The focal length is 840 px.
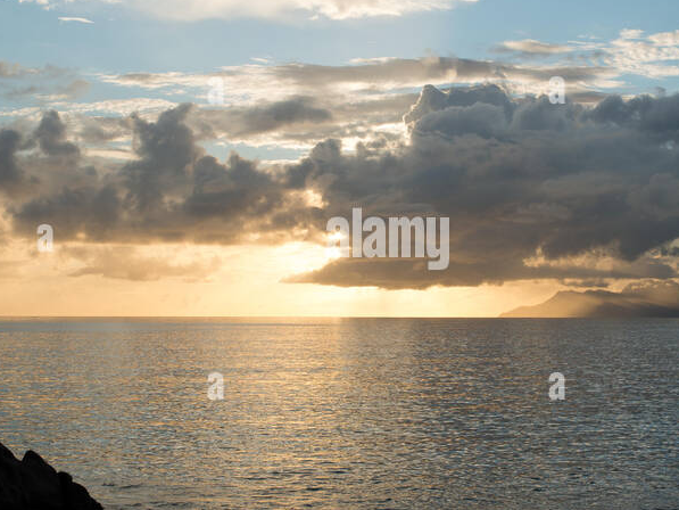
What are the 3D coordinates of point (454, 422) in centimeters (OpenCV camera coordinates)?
(1017, 1490, 7286)

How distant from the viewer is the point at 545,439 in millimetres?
61529

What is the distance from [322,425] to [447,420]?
37.5 feet

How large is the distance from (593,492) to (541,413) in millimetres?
36166

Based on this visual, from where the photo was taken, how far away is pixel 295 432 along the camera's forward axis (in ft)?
223

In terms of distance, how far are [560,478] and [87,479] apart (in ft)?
88.5

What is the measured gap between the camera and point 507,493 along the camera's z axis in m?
42.8

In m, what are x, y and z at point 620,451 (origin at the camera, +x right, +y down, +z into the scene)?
(19.30, 13.55, 56.06)

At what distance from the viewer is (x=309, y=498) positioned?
42598 mm

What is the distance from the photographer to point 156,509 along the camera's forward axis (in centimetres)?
4028

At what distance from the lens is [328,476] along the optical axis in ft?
159

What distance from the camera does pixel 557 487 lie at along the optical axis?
4401 cm

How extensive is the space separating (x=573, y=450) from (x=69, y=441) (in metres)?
36.6

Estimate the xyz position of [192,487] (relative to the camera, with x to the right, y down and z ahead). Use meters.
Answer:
(-7.91, 12.72, 45.60)

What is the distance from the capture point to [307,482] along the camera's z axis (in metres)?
46.9

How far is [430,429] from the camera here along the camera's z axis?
68575 millimetres

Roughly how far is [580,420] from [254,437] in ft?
94.6
